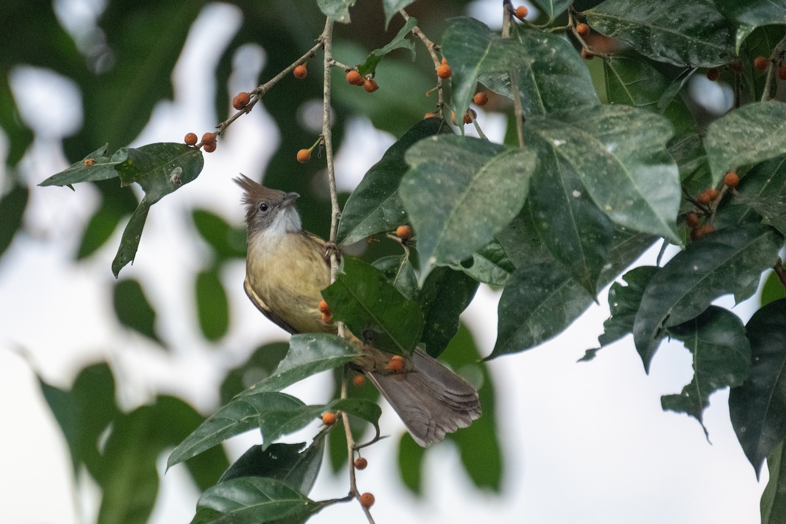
Q1. Ignore everything else; how wide is the bird at pixel (x=298, y=311)?
[1] 3 cm
[2] 10 cm
[3] 6 cm
A1. [3] 6 cm

